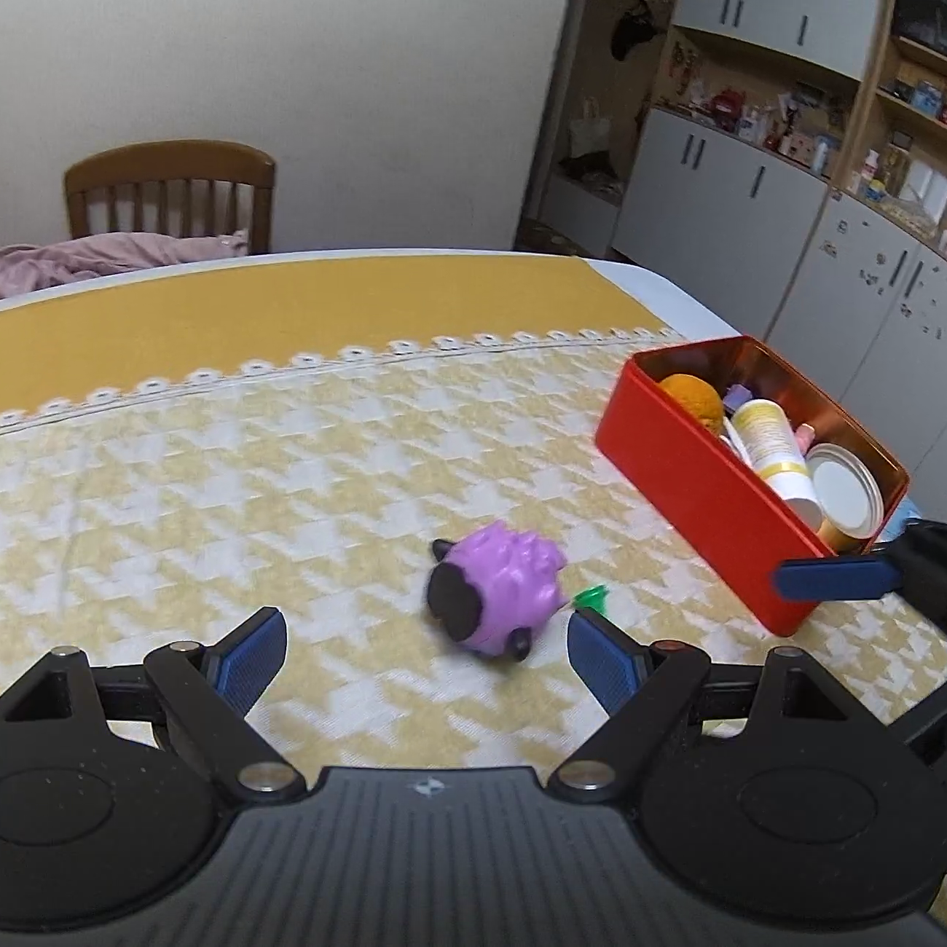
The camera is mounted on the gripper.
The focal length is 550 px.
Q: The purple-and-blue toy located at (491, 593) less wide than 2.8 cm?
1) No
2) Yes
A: 1
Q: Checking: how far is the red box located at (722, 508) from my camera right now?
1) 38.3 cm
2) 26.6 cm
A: 2
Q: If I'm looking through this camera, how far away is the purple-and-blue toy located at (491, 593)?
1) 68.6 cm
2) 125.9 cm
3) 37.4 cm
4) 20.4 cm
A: 4
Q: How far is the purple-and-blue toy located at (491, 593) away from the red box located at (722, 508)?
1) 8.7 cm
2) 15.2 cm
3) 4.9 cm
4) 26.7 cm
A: 2
